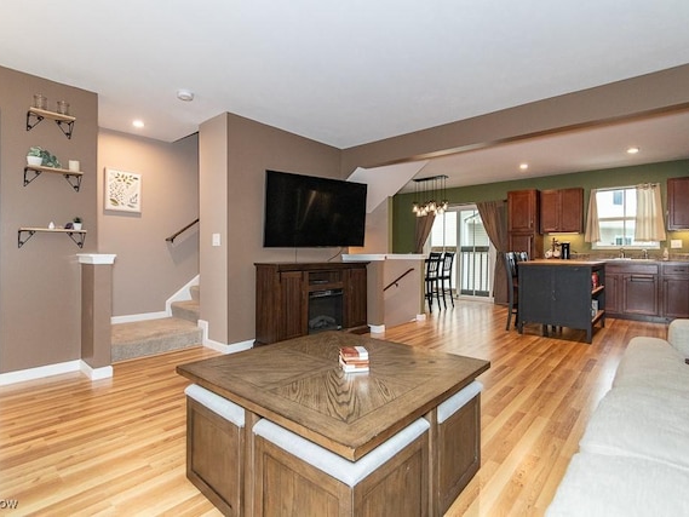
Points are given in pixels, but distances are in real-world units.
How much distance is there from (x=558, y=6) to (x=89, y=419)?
3.84m

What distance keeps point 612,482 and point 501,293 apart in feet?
23.1

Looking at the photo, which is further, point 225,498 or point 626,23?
point 626,23

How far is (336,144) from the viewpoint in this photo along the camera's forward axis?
501 centimetres

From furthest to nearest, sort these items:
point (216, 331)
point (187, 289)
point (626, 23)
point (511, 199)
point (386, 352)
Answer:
point (511, 199)
point (187, 289)
point (216, 331)
point (626, 23)
point (386, 352)

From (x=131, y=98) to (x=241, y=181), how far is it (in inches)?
49.0

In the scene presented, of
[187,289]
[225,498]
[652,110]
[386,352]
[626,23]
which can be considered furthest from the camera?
[187,289]

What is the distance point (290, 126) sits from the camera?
4258 mm

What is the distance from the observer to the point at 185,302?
4.99 m

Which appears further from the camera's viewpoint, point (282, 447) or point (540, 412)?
point (540, 412)

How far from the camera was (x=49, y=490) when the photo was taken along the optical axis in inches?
63.4

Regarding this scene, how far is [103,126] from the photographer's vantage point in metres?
4.22

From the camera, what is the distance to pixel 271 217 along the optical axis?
4.16 meters

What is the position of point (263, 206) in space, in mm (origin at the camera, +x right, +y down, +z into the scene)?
(-936, -598, 4174)

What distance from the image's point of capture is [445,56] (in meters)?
2.73

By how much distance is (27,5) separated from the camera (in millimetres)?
2141

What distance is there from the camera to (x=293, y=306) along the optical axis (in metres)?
3.85

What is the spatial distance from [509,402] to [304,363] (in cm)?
172

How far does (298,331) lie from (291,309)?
257 mm

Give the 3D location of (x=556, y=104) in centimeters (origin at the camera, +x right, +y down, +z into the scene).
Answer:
(196, -143, 343)

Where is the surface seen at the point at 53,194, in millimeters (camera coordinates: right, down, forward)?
(-2485, -548, 3071)

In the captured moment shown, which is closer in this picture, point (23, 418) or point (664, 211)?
point (23, 418)

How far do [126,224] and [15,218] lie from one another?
1.61 metres
